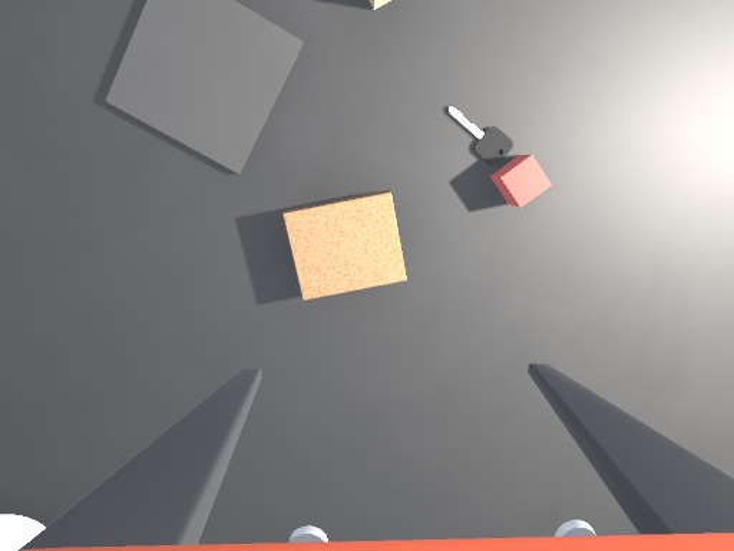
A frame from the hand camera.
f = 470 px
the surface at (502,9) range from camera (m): 0.341
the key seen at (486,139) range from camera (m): 0.358
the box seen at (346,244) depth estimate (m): 0.353
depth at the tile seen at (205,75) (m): 0.339
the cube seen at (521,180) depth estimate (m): 0.343
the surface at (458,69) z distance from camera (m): 0.350
